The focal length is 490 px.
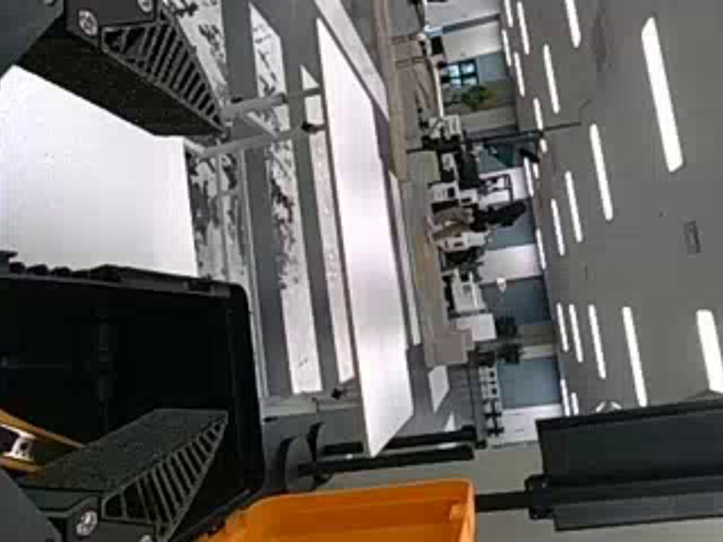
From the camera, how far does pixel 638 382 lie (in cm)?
561.2

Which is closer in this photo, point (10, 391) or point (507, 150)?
point (10, 391)

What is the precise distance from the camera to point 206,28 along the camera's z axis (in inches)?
83.87

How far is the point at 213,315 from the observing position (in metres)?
0.438

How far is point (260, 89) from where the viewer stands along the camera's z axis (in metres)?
2.575

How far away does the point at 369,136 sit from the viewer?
1.761 metres

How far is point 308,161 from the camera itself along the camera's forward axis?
131.16 inches

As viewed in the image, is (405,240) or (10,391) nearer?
(10,391)

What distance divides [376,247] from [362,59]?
447.0cm

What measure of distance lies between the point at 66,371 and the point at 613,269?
6854 millimetres

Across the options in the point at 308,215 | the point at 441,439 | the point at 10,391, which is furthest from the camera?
the point at 308,215

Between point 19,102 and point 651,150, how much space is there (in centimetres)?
500.2

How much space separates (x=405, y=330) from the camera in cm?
566.1

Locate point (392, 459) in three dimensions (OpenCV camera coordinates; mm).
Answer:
(142, 861, 2233)

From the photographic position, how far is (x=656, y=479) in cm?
130.3

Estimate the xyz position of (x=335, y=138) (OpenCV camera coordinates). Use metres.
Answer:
(-0.068, -0.359, 1.343)

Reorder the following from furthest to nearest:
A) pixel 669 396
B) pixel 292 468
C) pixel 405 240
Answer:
pixel 405 240, pixel 669 396, pixel 292 468

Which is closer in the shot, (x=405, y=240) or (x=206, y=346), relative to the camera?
(x=206, y=346)

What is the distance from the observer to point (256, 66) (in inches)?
100.97

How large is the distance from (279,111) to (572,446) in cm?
239.1

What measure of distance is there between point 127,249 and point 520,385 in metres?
11.368

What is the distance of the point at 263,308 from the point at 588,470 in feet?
5.031

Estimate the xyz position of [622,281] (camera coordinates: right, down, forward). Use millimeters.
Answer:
(3302, 130, 5926)
